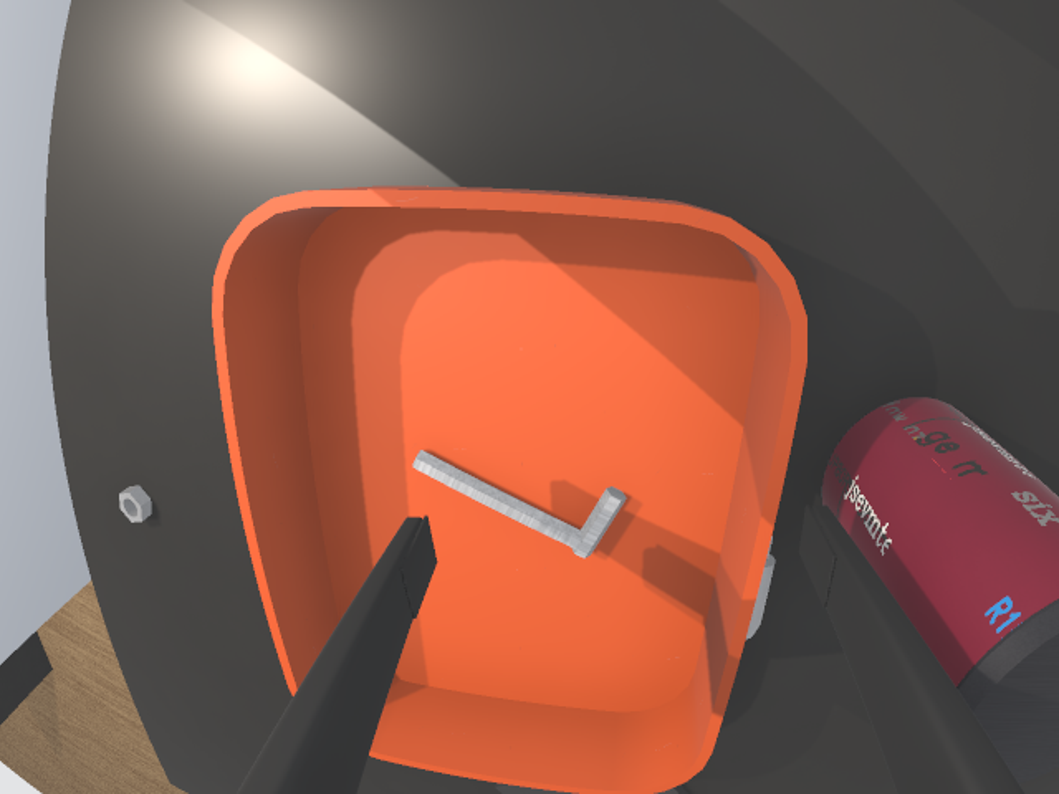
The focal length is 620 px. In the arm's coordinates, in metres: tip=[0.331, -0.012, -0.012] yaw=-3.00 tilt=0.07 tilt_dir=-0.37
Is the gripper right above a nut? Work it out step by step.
Nut: pixel (134, 503)
Where the gripper would land: (624, 452)
Offset right in the picture ~ -0.238 m
Offset up in the picture ~ -0.032 m
Picture right, in the arm's axes = (cos(yaw), sin(yaw)) = (cos(-3.00), sin(-3.00)) = (-0.990, -0.141)
Picture up, in the arm's axes = (-sin(yaw), cos(yaw)) = (0.141, -0.990)
Move = offset right * picture right + offset up * picture up = -0.238 * (-0.990, -0.141) + (-0.032) * (0.141, -0.990) = (0.231, 0.065) m
Target = tip + move = (0.331, -0.012) + (0.231, 0.065) = (0.562, 0.053) m
Distance to move = sqrt(0.231**2 + 0.065**2) = 0.240 m
Lined up (within 0.02 m)? 0.240 >= 0.02, so no
